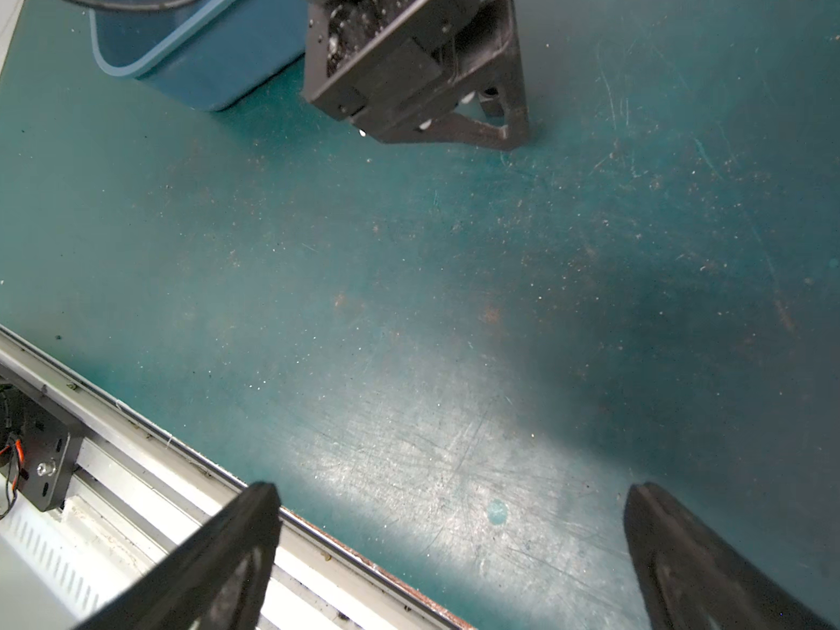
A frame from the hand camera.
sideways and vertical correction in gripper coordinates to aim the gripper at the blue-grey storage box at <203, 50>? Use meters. left 0.167 m and up 0.121 m
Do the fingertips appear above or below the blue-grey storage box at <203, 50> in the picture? below
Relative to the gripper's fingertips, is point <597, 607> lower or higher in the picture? lower
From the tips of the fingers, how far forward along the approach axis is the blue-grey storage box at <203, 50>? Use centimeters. 22.9 cm
